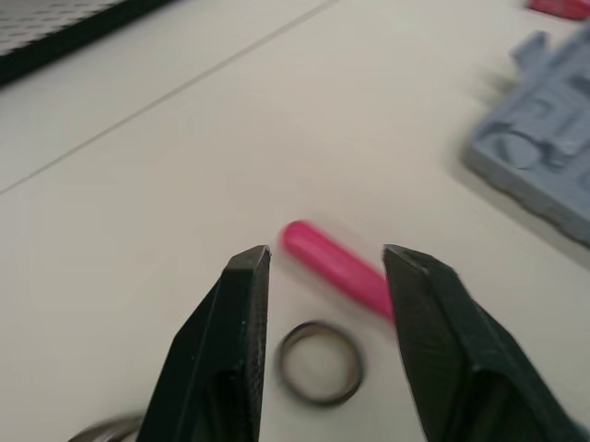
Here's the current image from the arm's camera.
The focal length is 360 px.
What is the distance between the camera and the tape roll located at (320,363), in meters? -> 0.18
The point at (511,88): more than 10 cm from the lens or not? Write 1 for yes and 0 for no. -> 1
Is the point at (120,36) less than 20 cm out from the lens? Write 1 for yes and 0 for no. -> 0
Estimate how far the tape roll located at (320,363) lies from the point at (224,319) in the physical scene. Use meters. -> 0.13
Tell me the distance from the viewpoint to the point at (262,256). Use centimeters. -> 9
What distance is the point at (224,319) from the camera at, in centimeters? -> 7
